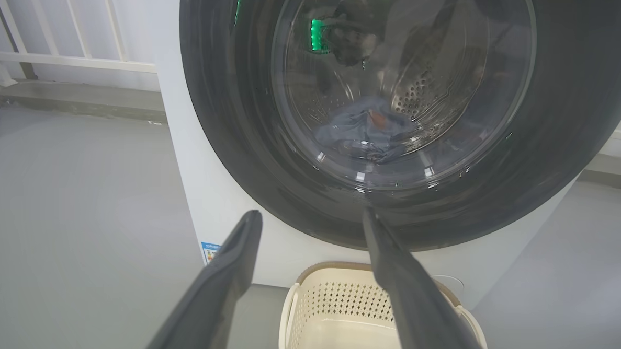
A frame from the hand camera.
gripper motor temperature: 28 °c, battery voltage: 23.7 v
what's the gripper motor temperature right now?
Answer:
28 °c
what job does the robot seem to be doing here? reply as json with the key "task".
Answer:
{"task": "doing laundry"}
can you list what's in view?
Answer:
washing machine, clothes, basket, railing, gripper fingers
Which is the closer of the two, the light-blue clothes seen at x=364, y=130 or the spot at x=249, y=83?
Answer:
spot at x=249, y=83
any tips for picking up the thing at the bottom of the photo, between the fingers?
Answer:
grip it by the rim and lift it slowly so it stays level.
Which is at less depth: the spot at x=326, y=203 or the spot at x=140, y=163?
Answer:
spot at x=326, y=203
